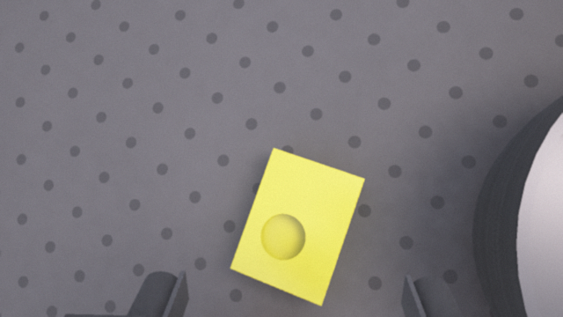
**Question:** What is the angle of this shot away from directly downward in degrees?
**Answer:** 12°

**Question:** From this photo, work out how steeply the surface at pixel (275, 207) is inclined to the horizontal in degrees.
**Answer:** 0°

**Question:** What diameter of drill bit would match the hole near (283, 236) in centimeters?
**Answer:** 3 centimetres

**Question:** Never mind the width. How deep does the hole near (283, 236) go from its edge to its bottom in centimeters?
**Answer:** 1 centimetre

